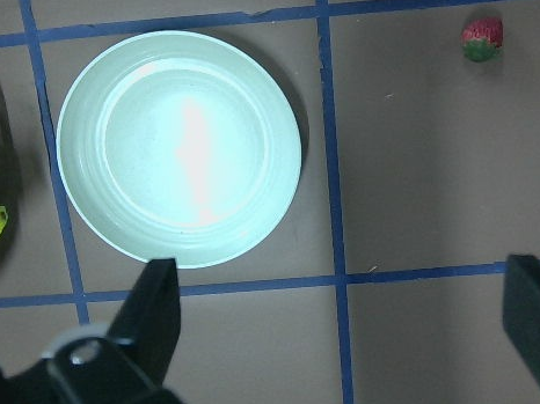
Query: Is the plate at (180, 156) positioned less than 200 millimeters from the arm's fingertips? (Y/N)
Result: N
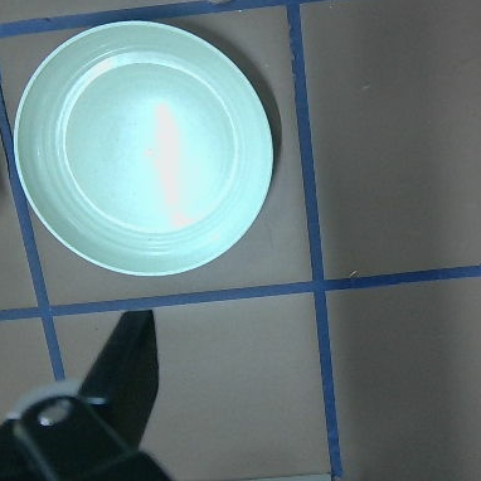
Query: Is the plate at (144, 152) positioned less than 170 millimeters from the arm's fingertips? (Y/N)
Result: N
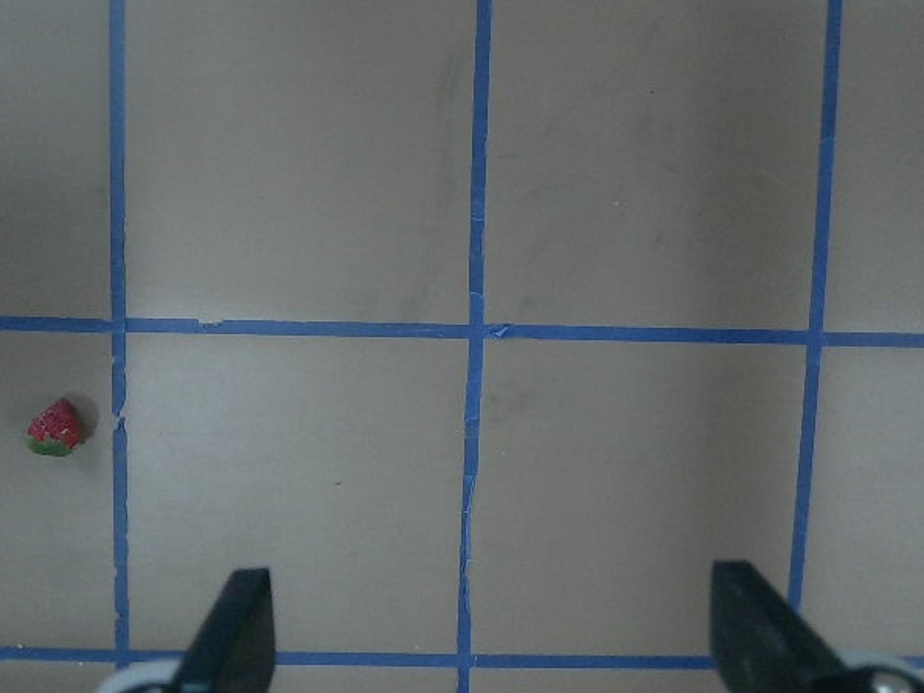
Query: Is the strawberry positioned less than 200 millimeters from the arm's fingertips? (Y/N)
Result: N
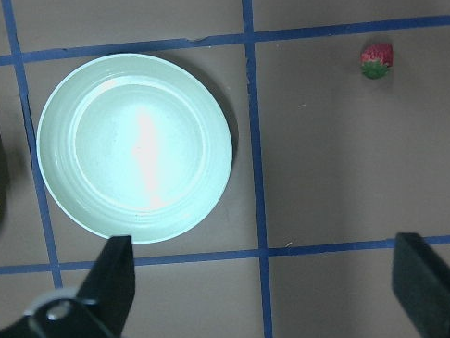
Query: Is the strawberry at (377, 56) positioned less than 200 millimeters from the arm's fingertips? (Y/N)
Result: N
